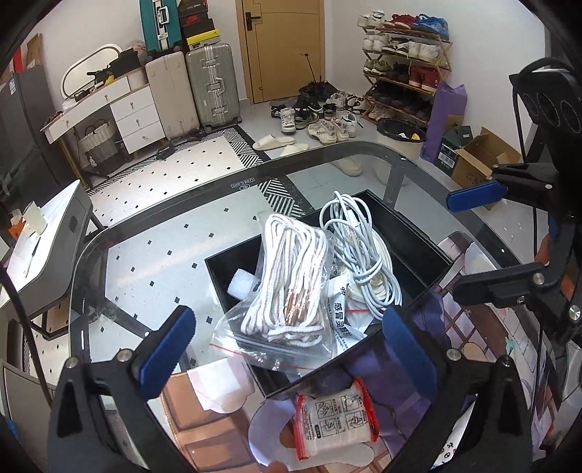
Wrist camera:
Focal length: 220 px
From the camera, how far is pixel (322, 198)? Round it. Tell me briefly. Somewhere near 0.95m.
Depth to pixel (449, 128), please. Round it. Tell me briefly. 0.98m or so.
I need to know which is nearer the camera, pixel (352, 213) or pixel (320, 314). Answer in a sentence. It looks like pixel (320, 314) is nearer.
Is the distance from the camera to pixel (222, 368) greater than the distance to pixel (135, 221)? No.
